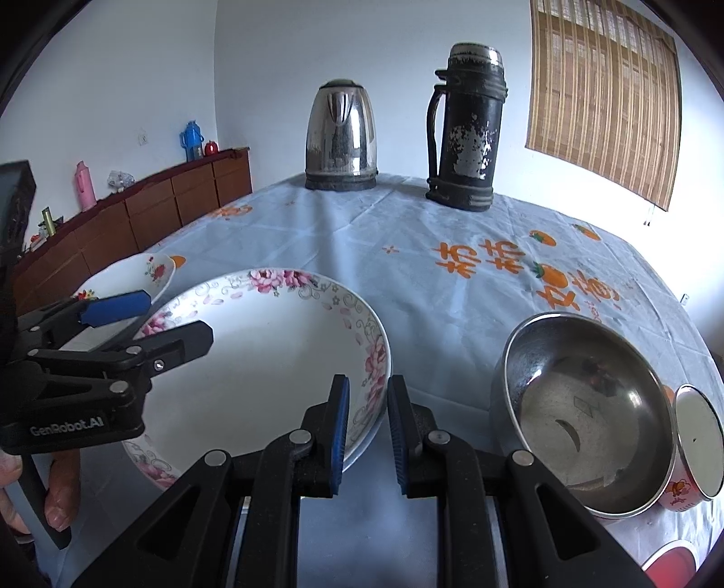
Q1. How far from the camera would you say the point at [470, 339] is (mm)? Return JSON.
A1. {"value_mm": 209}

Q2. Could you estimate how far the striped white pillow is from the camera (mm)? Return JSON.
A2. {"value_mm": null}

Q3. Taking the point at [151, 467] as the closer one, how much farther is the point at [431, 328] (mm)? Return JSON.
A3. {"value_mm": 123}

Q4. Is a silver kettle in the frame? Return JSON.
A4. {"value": true}

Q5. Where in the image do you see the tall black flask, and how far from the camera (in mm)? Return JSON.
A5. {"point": [466, 131], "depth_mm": 378}

